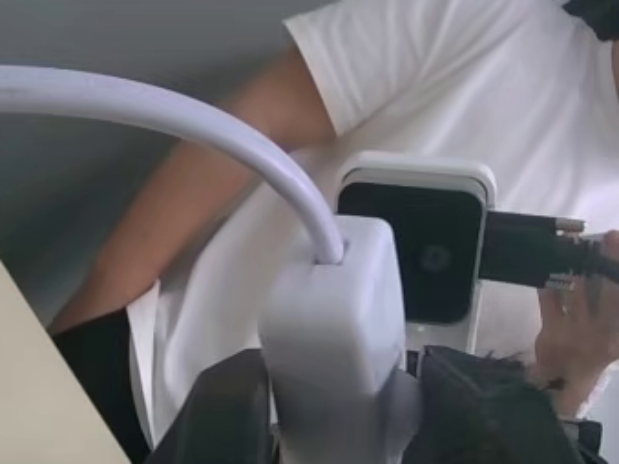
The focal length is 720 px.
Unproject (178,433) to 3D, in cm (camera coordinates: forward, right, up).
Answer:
(7.1, -1.3, -2.1)

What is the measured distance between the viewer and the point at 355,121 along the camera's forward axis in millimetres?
703

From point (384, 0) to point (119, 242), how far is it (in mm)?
337

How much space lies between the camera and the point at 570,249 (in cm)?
21.6

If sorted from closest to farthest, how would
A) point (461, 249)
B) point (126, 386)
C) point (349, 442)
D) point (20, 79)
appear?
point (20, 79)
point (349, 442)
point (461, 249)
point (126, 386)

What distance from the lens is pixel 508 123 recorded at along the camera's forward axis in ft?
2.27

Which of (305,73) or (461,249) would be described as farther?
(305,73)

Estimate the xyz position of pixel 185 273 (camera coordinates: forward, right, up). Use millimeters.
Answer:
(709, -123, -41)

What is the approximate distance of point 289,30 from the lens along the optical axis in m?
0.70

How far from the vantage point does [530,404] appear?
7.7 centimetres

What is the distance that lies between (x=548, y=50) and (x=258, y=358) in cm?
68.9

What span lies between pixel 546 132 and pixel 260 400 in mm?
671

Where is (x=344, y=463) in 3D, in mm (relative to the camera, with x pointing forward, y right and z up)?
(95, 5, -31)

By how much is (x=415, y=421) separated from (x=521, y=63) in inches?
25.82

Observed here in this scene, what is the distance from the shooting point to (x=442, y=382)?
0.09m

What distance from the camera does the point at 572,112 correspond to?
0.71 meters

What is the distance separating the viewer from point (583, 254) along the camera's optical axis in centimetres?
21.7

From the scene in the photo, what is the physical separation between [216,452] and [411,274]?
14.1cm

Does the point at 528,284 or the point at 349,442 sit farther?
the point at 528,284

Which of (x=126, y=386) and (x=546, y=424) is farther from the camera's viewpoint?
(x=126, y=386)

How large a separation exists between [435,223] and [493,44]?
54.4 cm

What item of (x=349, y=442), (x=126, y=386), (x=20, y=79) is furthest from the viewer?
(x=126, y=386)

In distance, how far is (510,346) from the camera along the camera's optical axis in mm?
707
